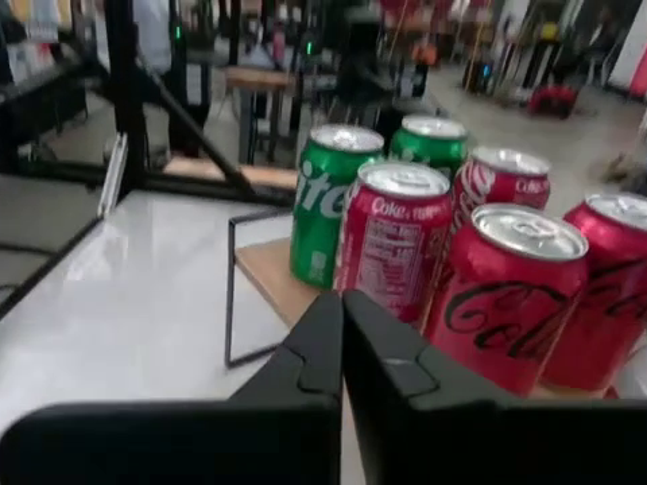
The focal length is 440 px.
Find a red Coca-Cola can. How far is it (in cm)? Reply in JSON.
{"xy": [634, 229], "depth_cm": 23.4}
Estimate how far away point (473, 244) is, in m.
0.207
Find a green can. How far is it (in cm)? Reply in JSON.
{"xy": [344, 146], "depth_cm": 30.0}
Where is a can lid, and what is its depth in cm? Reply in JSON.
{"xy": [530, 233], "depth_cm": 20.4}
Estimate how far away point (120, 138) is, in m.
0.783
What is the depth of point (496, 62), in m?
4.483
